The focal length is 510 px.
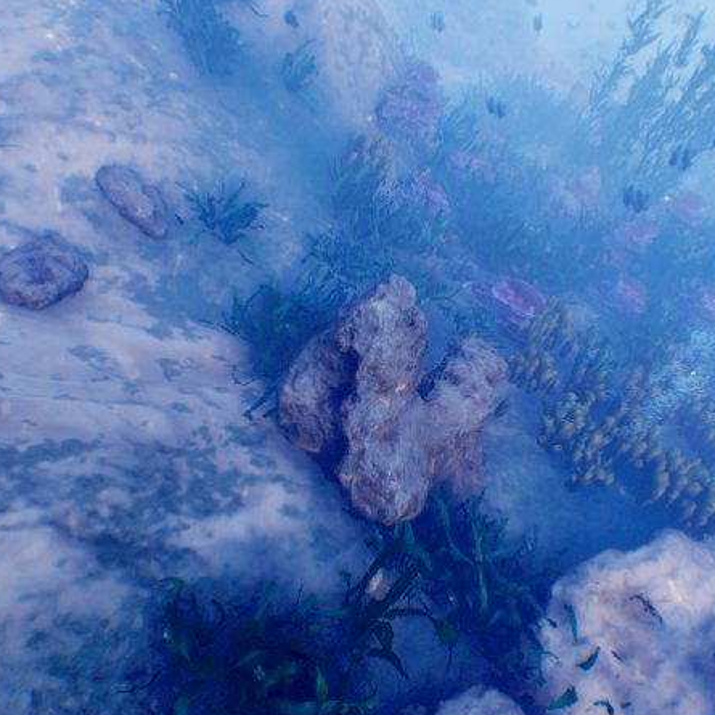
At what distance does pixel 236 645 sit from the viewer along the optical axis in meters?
4.01

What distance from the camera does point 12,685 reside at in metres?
3.20

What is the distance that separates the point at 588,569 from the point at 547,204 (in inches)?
464

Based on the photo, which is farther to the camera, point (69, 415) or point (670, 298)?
point (670, 298)

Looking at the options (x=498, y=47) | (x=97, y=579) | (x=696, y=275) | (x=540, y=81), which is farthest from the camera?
(x=498, y=47)

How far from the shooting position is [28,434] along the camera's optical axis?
477 cm

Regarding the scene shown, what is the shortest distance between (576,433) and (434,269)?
158 inches

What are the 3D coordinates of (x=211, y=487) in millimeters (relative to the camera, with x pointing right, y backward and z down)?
(-1485, -5318, 1361)

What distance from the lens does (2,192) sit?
7.76 meters

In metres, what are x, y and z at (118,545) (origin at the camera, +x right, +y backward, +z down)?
(-1.97, -4.31, 1.58)

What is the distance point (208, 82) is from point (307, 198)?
2.82m

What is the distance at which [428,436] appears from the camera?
243 inches

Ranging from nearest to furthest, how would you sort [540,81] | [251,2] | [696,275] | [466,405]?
[466,405] → [251,2] → [696,275] → [540,81]

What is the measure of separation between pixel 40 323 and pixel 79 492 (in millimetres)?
2773

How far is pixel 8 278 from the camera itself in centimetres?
660

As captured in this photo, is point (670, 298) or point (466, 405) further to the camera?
point (670, 298)

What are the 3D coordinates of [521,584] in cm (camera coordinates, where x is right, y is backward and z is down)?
(189, -557, 261)

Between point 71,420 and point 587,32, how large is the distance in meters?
58.2

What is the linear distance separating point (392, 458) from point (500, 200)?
1038 cm

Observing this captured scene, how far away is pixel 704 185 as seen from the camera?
2032cm

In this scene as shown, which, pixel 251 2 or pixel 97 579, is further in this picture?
pixel 251 2

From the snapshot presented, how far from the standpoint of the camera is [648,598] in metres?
5.59

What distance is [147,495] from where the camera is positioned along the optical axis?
486cm
